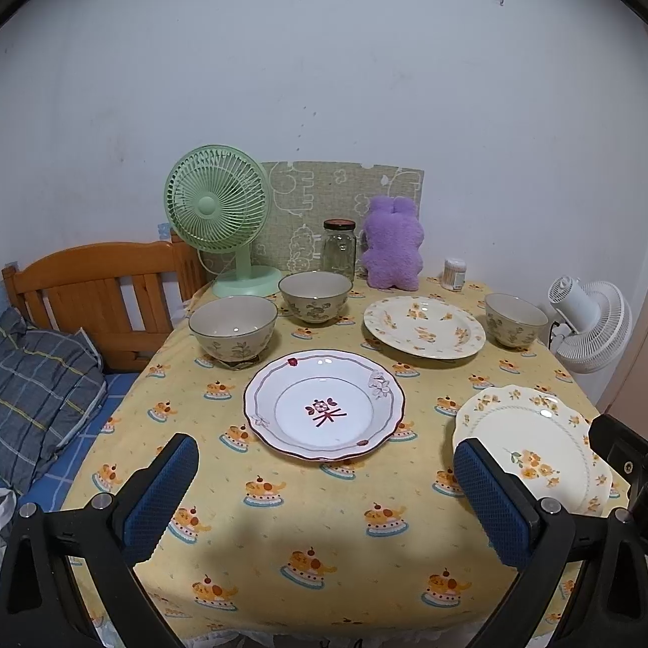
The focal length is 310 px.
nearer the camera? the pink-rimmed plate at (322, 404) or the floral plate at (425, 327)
The pink-rimmed plate

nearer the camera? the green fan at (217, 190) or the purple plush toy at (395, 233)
The green fan

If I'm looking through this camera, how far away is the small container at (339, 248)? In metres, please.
About 0.645 m

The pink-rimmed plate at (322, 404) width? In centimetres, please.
About 17.3 cm

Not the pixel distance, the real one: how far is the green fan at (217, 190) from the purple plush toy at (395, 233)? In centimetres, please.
About 38.1 cm

